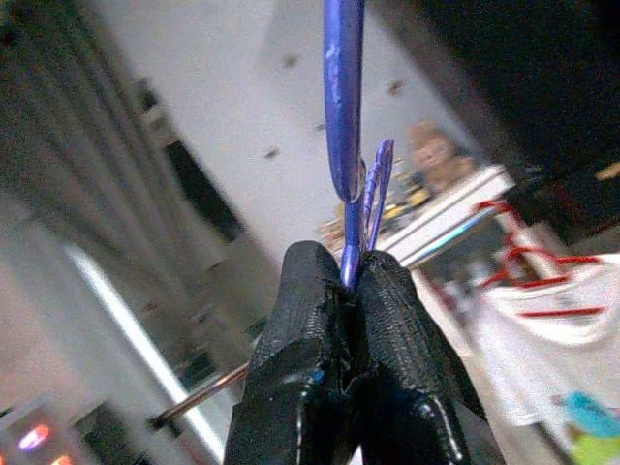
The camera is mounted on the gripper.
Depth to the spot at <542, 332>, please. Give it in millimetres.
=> 551 millimetres
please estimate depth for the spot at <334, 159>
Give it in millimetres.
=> 76 millimetres
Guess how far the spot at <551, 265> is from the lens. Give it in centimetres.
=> 50.3 centimetres
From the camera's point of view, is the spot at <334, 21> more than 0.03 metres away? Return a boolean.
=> True
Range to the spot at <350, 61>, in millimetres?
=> 64 millimetres
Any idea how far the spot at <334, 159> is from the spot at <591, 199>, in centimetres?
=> 102.5 centimetres
